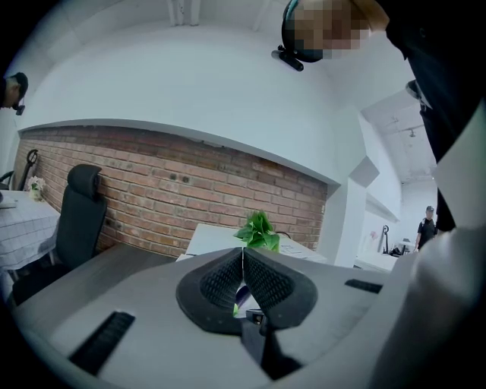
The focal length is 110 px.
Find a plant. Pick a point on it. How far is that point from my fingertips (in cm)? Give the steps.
Where the fingertips would meet: at (250, 245), depth ~ 11.0 cm
Plant: at (257, 235), depth ~ 35.0 cm
Ahead = object depth - fingertip depth = 35.0 - 11.0 = 24.0 cm
Right of the fingertips ~ 3.8 cm
Down from the fingertips ~ 8.4 cm
Distance = sqrt(ahead**2 + right**2 + down**2) = sqrt(24.0**2 + 3.8**2 + 8.4**2) = 25.7 cm
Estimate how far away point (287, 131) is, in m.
0.60
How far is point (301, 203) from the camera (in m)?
0.79
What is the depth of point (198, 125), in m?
0.47
